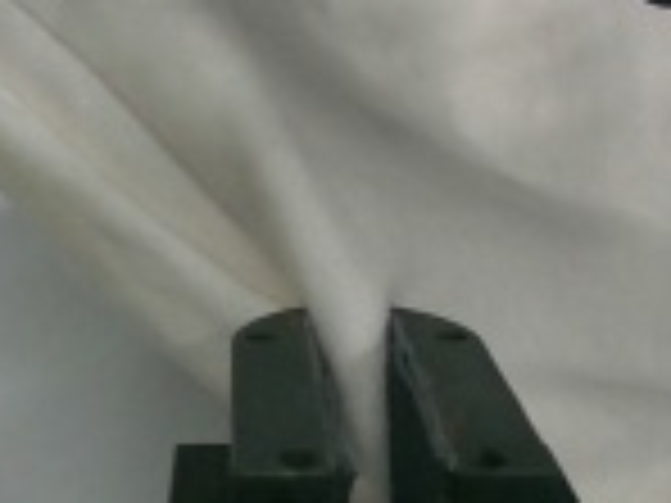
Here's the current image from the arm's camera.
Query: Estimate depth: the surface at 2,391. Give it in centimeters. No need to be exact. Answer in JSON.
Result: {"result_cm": 19}
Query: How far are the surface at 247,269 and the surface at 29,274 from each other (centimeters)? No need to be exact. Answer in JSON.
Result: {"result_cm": 10}
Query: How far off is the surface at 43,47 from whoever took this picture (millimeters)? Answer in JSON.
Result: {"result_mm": 118}
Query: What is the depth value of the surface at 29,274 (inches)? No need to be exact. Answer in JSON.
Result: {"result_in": 8}
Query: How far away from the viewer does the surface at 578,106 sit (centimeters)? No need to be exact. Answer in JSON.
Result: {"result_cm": 25}
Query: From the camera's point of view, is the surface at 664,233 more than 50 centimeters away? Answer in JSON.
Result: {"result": false}
